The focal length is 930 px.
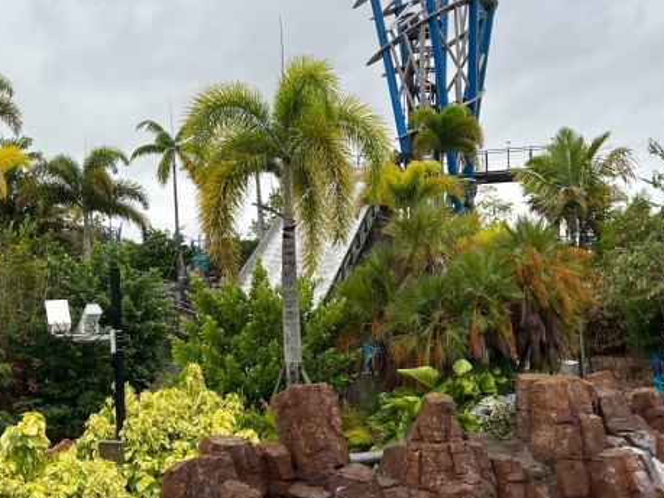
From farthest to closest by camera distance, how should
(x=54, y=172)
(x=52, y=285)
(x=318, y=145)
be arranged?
1. (x=54, y=172)
2. (x=52, y=285)
3. (x=318, y=145)

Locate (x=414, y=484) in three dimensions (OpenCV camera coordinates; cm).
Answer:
(128, 363, 1403)

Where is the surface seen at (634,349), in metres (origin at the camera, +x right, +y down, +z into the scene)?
(11.75, 3.90, 35.62)

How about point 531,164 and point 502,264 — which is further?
point 531,164

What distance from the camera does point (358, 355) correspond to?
841 inches

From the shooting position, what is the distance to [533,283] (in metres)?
19.8

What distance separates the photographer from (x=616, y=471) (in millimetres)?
14837

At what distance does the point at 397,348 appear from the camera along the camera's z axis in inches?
780

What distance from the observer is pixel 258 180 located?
1880cm

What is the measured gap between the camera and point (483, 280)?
19586 millimetres

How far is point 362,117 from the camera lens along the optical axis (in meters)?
17.4

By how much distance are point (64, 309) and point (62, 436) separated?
8.11 meters

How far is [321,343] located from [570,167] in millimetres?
16743

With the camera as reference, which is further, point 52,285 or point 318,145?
point 52,285

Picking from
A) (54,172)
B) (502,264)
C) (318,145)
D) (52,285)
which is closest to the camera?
(318,145)

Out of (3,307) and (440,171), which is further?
(440,171)

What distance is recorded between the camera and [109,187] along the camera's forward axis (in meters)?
31.5

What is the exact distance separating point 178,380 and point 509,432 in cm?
642

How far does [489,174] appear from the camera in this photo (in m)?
44.1

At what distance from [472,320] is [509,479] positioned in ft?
16.7

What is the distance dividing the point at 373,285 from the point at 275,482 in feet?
27.8

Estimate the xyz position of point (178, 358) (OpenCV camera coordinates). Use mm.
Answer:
(-3175, 2273, 19178)

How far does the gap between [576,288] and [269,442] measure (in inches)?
387
